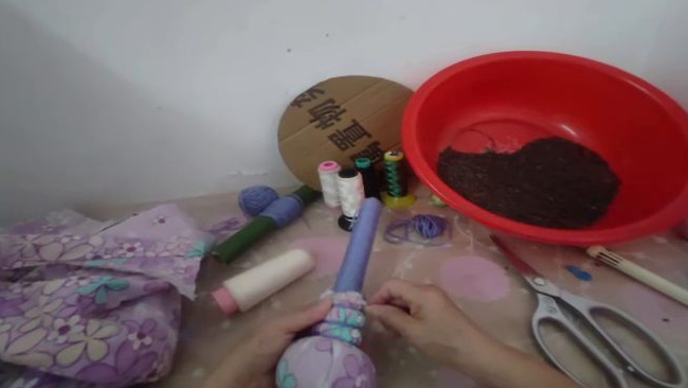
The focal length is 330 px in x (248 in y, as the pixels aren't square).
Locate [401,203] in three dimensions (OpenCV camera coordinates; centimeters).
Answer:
(10.0, 1.9, 59.0)

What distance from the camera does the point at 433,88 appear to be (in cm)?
45.5

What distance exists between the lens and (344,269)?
378 mm

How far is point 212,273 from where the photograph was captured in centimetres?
48.2

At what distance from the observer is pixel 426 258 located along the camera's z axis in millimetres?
473

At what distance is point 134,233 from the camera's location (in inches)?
18.18

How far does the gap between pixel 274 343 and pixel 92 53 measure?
220.2 centimetres

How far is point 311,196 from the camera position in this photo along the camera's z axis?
0.63 metres

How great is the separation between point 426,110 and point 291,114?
0.761 ft

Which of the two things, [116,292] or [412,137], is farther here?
[412,137]

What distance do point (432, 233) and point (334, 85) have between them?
1.143ft

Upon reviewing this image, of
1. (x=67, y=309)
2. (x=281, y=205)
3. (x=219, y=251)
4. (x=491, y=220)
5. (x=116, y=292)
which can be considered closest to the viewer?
(x=67, y=309)

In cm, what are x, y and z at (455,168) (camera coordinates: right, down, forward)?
(18.7, -5.7, 55.5)

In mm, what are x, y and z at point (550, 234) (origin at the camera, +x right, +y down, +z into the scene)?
(249, 63, 417)

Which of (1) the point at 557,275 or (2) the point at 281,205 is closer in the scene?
(1) the point at 557,275

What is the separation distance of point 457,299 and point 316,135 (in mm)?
380

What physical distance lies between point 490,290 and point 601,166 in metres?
0.34

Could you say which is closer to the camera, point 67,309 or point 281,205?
point 67,309

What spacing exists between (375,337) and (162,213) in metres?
0.37

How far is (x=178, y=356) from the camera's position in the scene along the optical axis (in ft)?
1.26

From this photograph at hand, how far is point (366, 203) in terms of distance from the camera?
0.45 m

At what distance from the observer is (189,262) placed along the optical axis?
44.7cm

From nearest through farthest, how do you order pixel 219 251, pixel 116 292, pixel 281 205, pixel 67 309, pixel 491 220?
pixel 67 309 → pixel 116 292 → pixel 491 220 → pixel 219 251 → pixel 281 205
